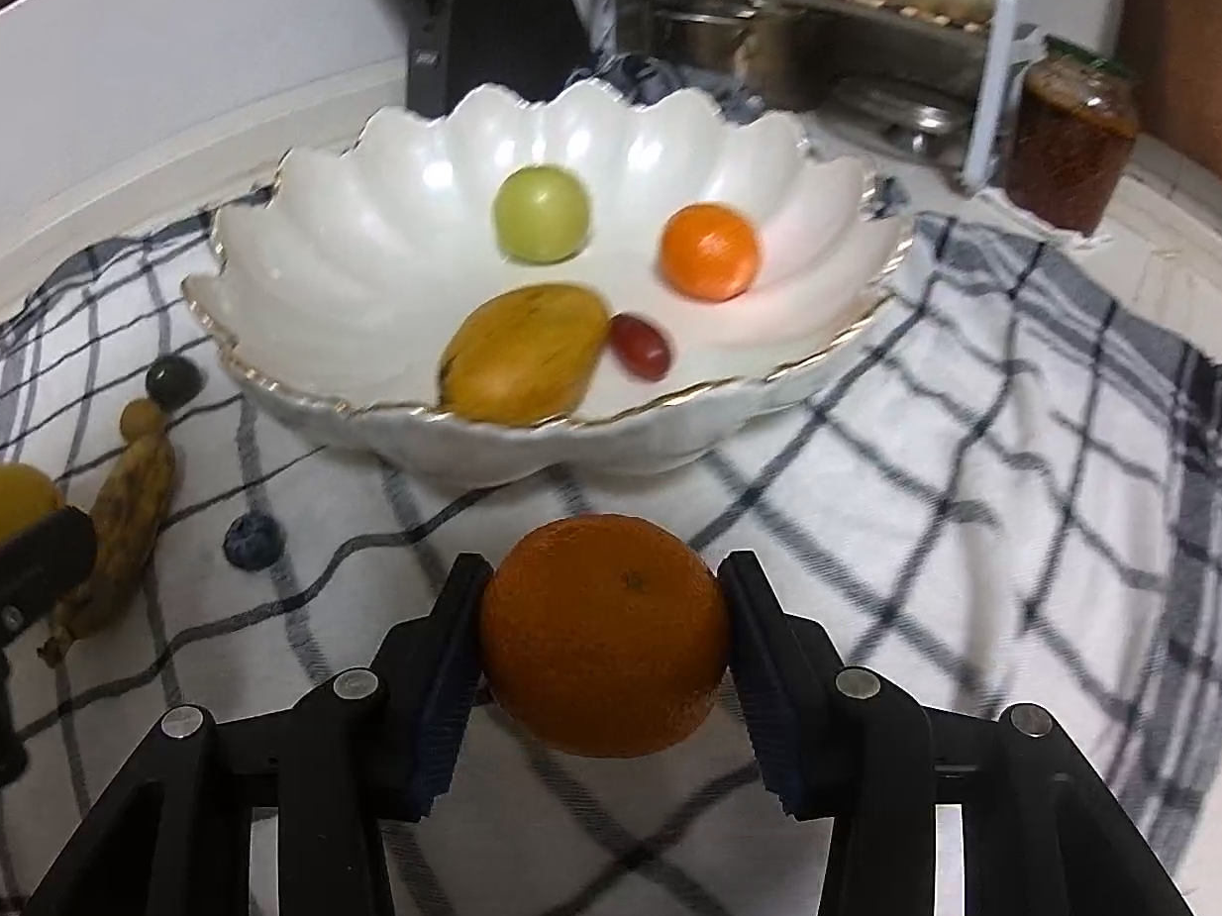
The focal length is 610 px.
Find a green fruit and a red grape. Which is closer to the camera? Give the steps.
Green fruit: at (542, 214), depth ~ 26.9 cm
Red grape: at (641, 346), depth ~ 21.8 cm
Comparison: 21.8 < 26.9
Answer: red grape
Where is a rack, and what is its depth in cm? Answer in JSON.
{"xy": [876, 10], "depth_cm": 34.9}
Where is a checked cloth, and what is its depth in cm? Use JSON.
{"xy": [1042, 469], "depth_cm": 19.4}
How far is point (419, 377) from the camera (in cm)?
23.4
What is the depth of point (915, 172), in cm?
42.3
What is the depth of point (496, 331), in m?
0.194
